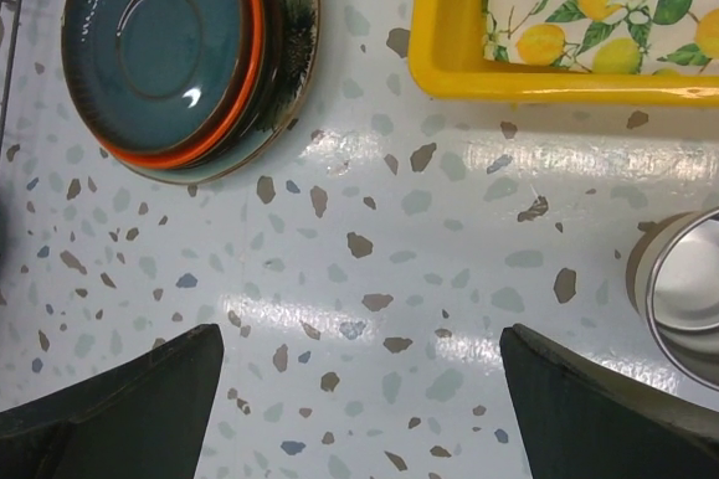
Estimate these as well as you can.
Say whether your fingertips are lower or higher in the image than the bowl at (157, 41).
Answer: lower
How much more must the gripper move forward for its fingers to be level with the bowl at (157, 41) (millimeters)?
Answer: about 224 mm
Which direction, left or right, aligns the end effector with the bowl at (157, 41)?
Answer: left
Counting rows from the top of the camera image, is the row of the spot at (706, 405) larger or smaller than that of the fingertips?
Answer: larger
